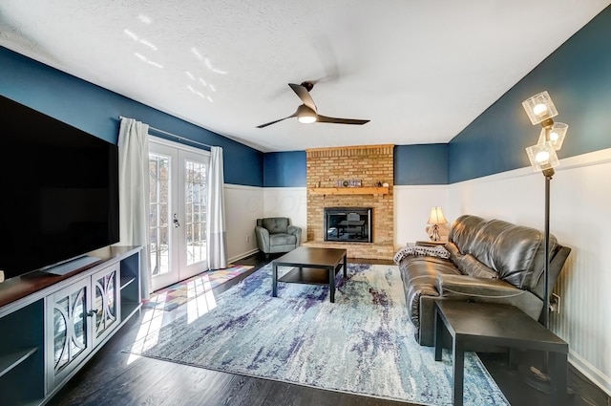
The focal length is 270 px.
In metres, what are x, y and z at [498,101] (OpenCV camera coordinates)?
(2.27, -1.19, 3.13)

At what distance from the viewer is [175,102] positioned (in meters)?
3.19

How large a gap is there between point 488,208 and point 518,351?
205 cm

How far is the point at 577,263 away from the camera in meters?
1.87

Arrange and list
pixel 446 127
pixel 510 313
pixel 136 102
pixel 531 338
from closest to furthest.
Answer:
pixel 531 338 → pixel 510 313 → pixel 136 102 → pixel 446 127

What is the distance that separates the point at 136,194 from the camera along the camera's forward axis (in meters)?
3.02

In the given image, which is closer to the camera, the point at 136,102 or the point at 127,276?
the point at 127,276

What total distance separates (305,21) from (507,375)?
2.69m

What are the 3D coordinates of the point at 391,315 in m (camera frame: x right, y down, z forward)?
(0.87, 1.13, 2.69)

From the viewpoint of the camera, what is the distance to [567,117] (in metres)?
1.99

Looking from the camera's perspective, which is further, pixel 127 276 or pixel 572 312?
pixel 127 276

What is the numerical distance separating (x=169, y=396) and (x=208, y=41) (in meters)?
2.38

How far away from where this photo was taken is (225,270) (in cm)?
438

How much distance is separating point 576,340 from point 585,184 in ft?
3.57

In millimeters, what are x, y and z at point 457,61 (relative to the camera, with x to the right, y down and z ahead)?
(1293, -1200, 2271)

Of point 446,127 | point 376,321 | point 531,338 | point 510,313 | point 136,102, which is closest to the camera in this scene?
point 531,338

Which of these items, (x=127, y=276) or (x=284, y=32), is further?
(x=127, y=276)

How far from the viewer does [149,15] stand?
1.67 m

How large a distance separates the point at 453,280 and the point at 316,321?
4.21 ft

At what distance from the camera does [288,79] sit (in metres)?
2.59

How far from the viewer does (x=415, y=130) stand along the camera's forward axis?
456 cm

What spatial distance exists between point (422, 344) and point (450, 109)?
289 cm

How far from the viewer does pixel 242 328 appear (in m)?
2.44
